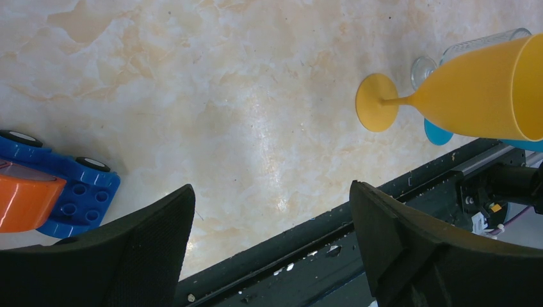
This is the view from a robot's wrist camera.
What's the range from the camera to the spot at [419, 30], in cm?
38.1 centimetres

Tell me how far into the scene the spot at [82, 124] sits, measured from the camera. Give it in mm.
224 millimetres

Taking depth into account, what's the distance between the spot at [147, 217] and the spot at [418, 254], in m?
0.088 metres

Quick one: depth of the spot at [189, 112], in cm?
26.0 centimetres

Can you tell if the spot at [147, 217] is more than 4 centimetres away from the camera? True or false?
True

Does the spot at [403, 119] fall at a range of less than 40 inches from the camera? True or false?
True

